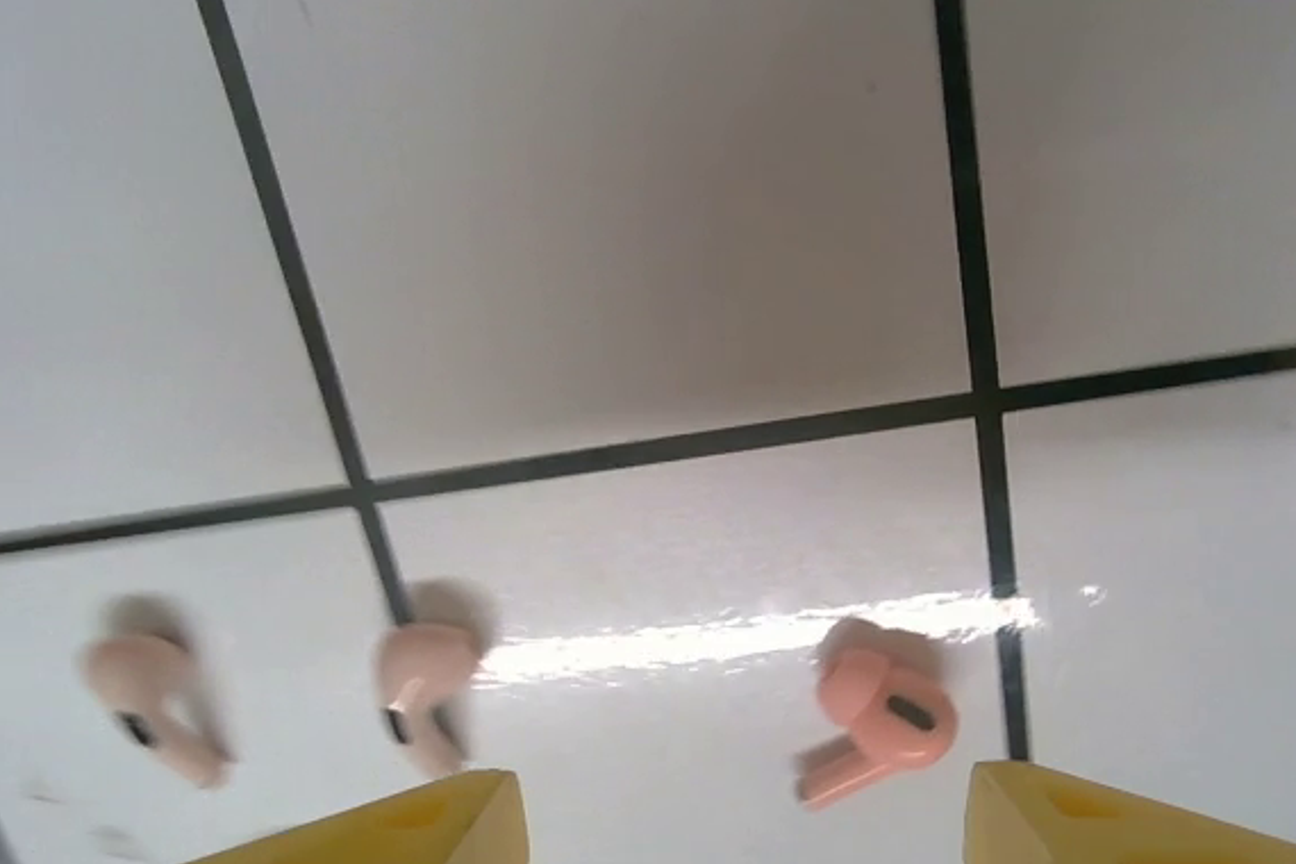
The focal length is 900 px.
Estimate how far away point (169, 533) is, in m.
0.15
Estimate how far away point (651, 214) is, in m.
0.13
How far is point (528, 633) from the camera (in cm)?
15.2
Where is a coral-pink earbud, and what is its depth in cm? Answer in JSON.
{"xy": [424, 658], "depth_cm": 14.5}
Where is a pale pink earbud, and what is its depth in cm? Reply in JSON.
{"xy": [137, 674], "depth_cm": 15.2}
